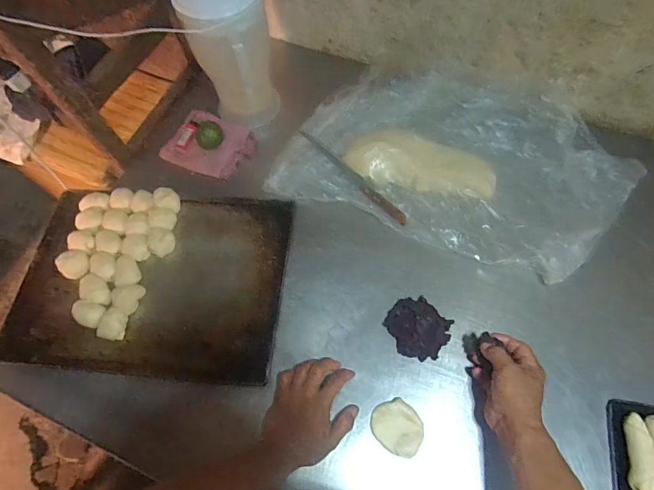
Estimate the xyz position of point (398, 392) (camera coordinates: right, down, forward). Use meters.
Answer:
(0.109, 0.223, 0.618)

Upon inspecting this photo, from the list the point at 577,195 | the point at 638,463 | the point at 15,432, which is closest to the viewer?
the point at 638,463

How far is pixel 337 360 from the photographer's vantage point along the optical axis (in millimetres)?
640

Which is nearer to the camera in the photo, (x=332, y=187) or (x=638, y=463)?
(x=638, y=463)

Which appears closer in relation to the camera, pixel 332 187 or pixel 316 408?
pixel 316 408

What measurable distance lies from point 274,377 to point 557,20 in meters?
0.759

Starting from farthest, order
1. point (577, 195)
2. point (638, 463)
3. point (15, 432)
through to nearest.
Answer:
point (15, 432) > point (577, 195) > point (638, 463)

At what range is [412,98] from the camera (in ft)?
2.596

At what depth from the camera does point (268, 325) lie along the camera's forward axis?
2.185 ft

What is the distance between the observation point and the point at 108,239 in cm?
72.9

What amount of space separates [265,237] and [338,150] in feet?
0.747

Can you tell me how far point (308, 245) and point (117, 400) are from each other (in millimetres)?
381

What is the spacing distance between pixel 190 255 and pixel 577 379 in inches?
26.01

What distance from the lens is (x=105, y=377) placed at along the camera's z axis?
635 mm

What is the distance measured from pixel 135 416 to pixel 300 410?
24.4 cm

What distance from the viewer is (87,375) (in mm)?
634

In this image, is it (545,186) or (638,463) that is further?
(545,186)

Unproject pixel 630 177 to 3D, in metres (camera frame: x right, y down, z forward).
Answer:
(0.543, -0.120, 0.729)

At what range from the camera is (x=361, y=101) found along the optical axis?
0.828 m

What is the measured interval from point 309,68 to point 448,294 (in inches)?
25.39

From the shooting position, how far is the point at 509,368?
52.2cm

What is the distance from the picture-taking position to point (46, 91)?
70.1 cm

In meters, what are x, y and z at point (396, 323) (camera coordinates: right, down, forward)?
(0.111, 0.127, 0.657)
